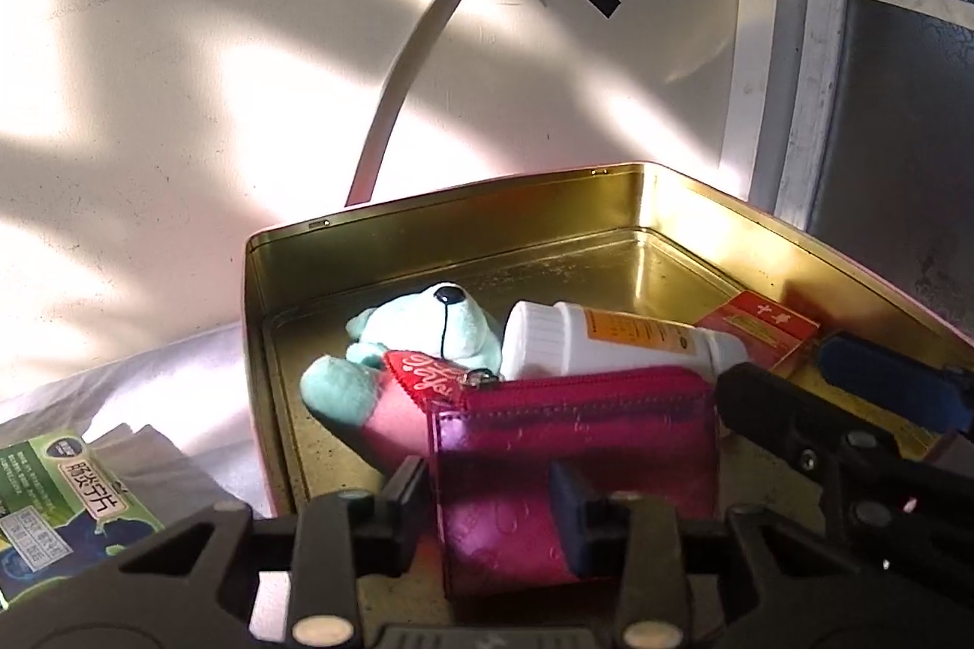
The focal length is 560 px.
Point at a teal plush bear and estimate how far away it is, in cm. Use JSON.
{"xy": [419, 339], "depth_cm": 23.2}
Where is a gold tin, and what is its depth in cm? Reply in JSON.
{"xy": [652, 211], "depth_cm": 42.3}
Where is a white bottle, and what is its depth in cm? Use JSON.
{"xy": [614, 339], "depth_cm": 21.9}
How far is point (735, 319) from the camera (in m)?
0.303
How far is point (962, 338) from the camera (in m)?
0.201
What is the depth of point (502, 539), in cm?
14.5
